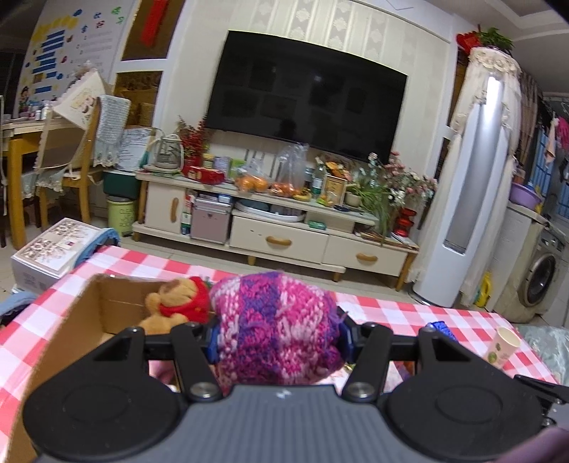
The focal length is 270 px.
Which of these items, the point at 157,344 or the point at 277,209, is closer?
the point at 157,344

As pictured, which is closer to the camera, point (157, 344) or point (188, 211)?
point (157, 344)

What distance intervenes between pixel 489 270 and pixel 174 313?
2212 mm

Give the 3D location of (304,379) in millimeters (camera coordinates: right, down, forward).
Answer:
(10, 59, 110)

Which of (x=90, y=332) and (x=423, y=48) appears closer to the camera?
(x=90, y=332)

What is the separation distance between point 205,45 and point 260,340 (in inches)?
71.82

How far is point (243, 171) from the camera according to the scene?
1367mm

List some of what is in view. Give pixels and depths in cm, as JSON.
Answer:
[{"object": "cardboard box", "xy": [106, 302], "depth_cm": 28.0}, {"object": "teddy bear", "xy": [177, 302], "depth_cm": 25.5}]

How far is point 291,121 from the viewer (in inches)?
56.38

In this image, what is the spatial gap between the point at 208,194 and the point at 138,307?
45.57 inches

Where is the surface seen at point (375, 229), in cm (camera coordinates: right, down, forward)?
(54.8, -11.4, 150.7)

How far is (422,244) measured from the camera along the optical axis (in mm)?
1485

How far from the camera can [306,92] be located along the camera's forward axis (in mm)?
1364

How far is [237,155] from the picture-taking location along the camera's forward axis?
1540 mm

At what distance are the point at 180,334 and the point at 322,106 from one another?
1.600 m

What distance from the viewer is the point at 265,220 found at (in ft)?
4.559

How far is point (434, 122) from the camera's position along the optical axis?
57.62 inches

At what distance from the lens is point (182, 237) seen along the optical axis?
1405 millimetres
